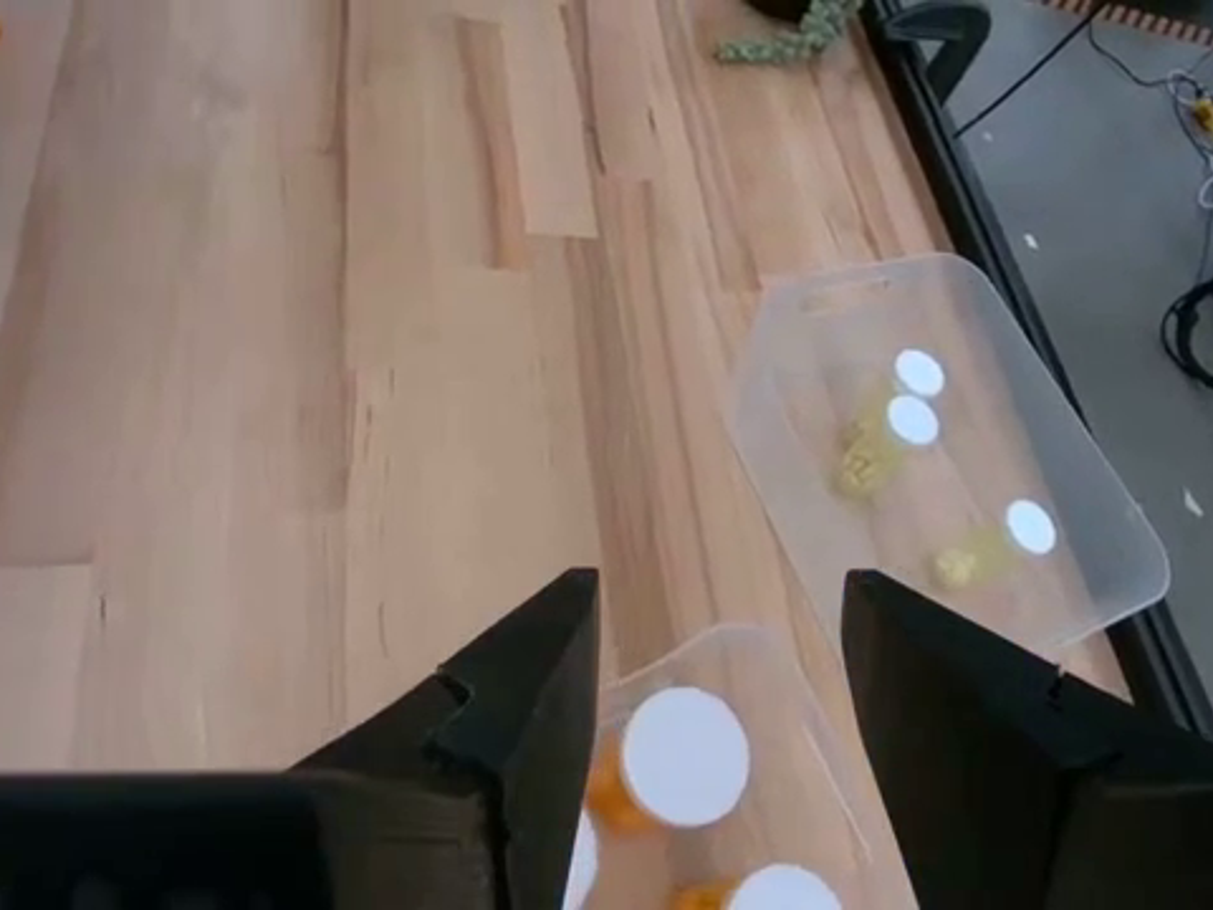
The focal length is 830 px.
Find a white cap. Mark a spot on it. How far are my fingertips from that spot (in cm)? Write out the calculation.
Where the fingertips would meet: at (737, 600), depth ≈ 10.9 cm
White cap: at (686, 744), depth ≈ 27.6 cm
Forward = object depth − fingertip depth = 27.6 − 10.9 = 16.7 cm
Right of the fingertips ≈ -0.1 cm
Down from the fingertips ≈ 7.7 cm
Total distance = √(forward² + right² + down²) = √(16.7² + (-0.1)² + 7.7²) = 18.4 cm
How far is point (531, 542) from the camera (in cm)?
37.1
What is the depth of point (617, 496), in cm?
39.4
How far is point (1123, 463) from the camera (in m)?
1.777
